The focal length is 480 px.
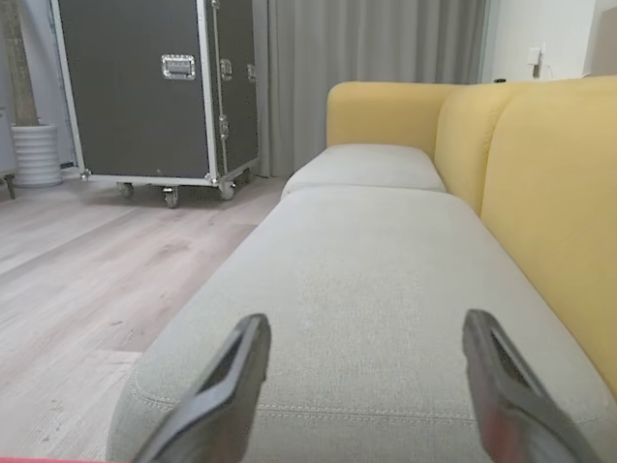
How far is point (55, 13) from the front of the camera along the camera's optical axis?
2.430 meters

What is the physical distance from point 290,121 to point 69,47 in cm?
144.1

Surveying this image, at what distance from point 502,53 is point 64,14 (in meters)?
2.167

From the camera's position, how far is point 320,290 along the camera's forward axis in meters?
0.664

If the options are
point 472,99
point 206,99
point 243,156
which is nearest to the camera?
point 472,99

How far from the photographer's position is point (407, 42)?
3.276 m

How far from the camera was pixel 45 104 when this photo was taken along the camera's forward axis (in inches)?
133.40

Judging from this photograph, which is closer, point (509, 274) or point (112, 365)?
point (509, 274)

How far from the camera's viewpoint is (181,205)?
266.2cm

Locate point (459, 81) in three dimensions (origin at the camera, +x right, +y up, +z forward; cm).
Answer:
(103.0, 101.2, 329.3)

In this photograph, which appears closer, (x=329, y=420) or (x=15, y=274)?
(x=329, y=420)

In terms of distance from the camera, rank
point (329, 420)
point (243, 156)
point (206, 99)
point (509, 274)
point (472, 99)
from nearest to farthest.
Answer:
point (329, 420) → point (509, 274) → point (472, 99) → point (206, 99) → point (243, 156)

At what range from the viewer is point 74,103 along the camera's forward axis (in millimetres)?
2538

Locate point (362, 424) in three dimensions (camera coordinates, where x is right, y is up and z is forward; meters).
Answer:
(0.054, -0.194, 0.459)

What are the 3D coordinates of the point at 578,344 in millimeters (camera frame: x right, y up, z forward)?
(355, -147, 582)

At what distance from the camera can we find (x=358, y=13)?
10.758 feet

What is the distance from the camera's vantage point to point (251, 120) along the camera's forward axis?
10.521 ft

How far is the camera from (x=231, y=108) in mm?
2766

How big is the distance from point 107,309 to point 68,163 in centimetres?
250.9

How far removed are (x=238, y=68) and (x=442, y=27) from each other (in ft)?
4.535

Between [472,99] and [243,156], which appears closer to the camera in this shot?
[472,99]

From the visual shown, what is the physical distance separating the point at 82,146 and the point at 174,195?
49.6 cm

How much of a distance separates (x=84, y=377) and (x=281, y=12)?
9.394 feet
